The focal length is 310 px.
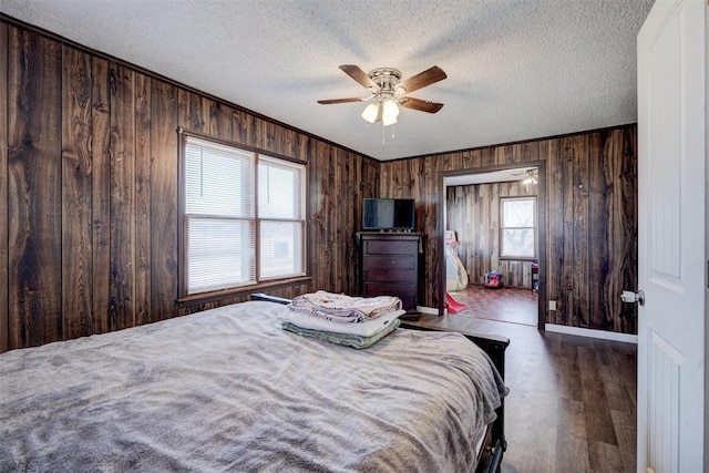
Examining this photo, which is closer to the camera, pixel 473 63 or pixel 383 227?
pixel 473 63

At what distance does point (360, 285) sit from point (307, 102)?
2665 mm

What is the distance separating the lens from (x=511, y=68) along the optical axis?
2299 millimetres

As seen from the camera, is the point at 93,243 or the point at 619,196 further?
the point at 619,196

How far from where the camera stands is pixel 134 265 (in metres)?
2.29

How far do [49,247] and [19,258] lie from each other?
139 millimetres

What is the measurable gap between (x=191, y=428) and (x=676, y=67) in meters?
1.84

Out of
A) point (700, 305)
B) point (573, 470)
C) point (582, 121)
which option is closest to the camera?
point (700, 305)

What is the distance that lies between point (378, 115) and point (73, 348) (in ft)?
7.69

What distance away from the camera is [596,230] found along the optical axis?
12.2ft

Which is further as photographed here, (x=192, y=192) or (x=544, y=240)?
(x=544, y=240)

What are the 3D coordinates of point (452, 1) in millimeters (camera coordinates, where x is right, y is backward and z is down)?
(513, -1646, -1230)

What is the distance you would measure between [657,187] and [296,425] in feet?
4.97

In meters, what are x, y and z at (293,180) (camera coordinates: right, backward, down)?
(-0.73, -3.74, -0.67)

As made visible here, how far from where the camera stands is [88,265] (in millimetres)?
2059

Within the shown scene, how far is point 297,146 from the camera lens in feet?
12.1

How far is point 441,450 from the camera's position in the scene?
859 millimetres

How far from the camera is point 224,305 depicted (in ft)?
9.55

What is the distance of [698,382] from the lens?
2.80ft

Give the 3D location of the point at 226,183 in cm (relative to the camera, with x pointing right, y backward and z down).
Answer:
(-121, -297, -50)

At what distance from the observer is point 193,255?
106 inches

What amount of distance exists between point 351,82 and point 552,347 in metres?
3.37

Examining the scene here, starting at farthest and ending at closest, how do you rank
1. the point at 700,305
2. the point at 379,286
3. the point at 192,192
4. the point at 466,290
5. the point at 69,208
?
the point at 466,290 → the point at 379,286 → the point at 192,192 → the point at 69,208 → the point at 700,305
